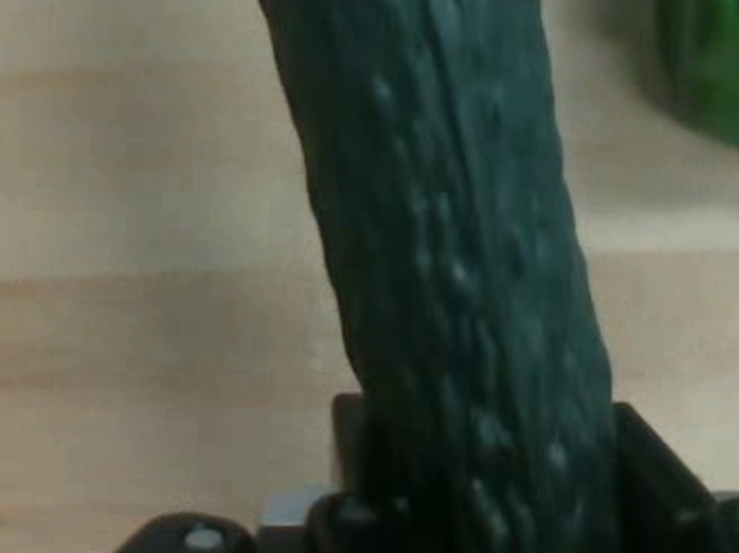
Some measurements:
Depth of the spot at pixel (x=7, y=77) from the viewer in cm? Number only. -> 28.9
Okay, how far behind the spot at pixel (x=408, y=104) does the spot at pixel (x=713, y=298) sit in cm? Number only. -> 12.7
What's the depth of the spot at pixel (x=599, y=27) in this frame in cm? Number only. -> 28.2
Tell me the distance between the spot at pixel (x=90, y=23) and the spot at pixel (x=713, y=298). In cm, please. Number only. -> 14.2
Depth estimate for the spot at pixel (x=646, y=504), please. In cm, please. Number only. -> 14.9
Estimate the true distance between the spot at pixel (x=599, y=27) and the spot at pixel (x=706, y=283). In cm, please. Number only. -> 5.7
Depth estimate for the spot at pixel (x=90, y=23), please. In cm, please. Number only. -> 29.0
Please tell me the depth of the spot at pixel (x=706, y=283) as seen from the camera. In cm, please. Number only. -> 27.0
